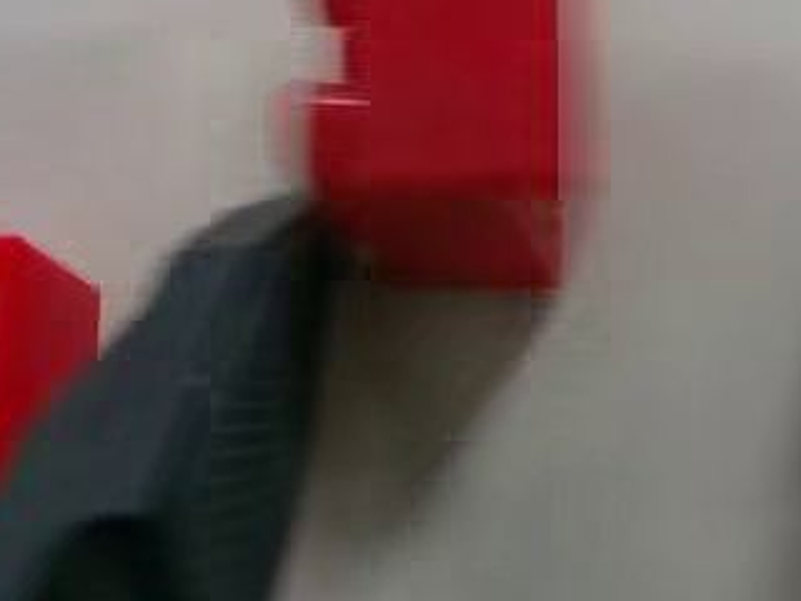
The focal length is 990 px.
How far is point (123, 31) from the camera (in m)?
0.119
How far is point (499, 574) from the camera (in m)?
0.094
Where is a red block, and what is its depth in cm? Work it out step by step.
Location: (439, 136)
Opposite edges: (344, 73), (574, 73)
Size in the image = 574 - 344 = 230 px
Actual size ≈ 2.0 cm
Depth = focal length * actual size / size in the image = 990 * 2.0 / 230 = 8.6 cm
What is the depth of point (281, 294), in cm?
8.4
